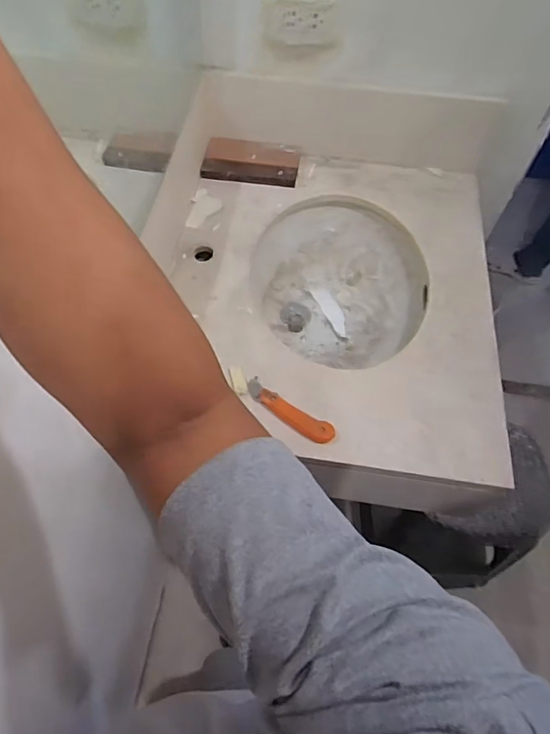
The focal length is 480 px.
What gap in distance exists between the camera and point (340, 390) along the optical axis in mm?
753

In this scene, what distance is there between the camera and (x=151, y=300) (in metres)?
0.232

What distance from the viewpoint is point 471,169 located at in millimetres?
1168

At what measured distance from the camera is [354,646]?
0.195 metres

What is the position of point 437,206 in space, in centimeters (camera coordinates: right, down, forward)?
(31.9, -31.5, 100.6)

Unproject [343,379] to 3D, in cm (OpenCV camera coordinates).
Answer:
(10.5, 2.1, 75.9)

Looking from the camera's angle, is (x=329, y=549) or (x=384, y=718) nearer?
(x=384, y=718)

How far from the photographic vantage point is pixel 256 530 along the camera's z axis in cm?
22.1

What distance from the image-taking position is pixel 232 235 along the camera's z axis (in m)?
0.943

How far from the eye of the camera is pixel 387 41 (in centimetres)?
94.7

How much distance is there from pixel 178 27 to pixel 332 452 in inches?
32.00

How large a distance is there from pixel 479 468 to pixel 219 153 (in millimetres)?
794

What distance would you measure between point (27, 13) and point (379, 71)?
0.685 m

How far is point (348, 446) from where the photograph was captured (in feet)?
2.348

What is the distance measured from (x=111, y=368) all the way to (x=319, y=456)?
51.5 cm

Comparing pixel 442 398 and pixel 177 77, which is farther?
pixel 177 77

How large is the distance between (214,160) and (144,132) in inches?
6.30

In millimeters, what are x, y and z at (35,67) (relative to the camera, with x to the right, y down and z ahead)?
(-493, -613, 1003)

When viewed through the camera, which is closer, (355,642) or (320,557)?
(355,642)

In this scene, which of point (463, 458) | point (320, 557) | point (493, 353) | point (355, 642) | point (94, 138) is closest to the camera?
point (355, 642)

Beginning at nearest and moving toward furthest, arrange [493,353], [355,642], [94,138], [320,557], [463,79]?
[355,642] → [320,557] → [493,353] → [463,79] → [94,138]

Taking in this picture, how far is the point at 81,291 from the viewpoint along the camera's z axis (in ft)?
0.708

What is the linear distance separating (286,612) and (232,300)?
0.694 metres
